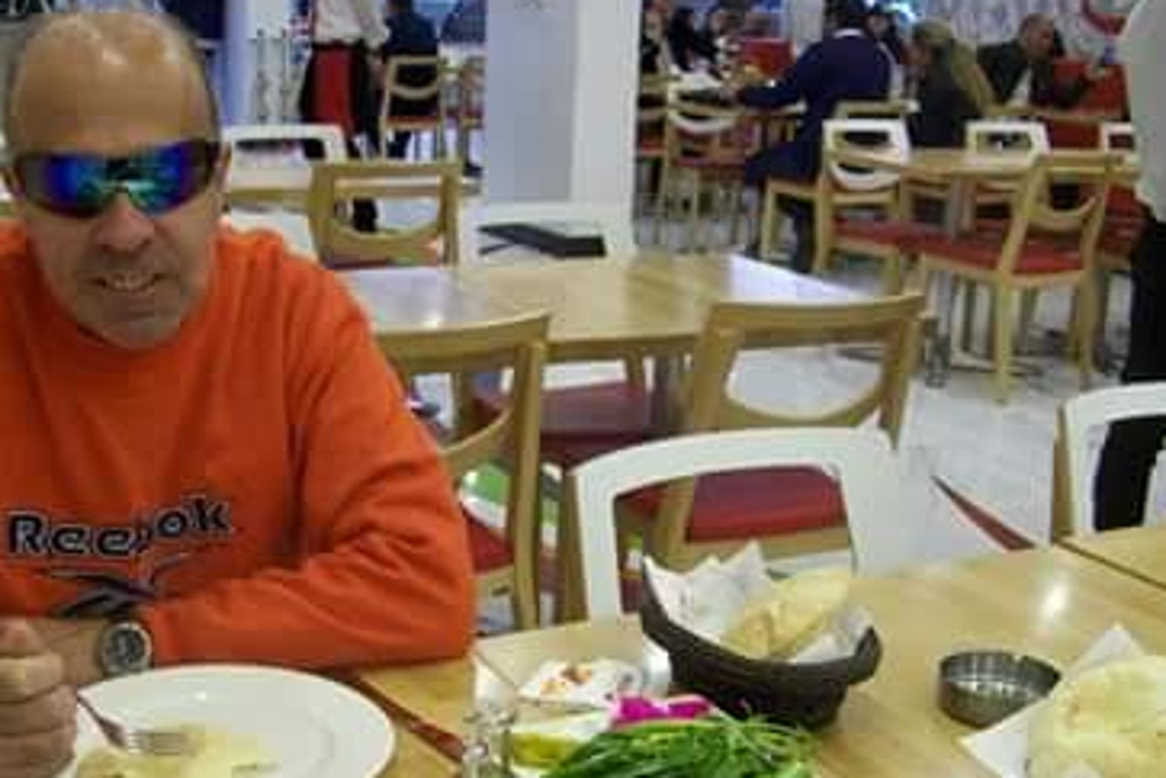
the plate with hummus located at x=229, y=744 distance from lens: 163 cm
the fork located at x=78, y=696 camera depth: 169 cm
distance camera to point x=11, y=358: 188 cm
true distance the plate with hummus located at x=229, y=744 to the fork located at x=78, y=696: 13 cm
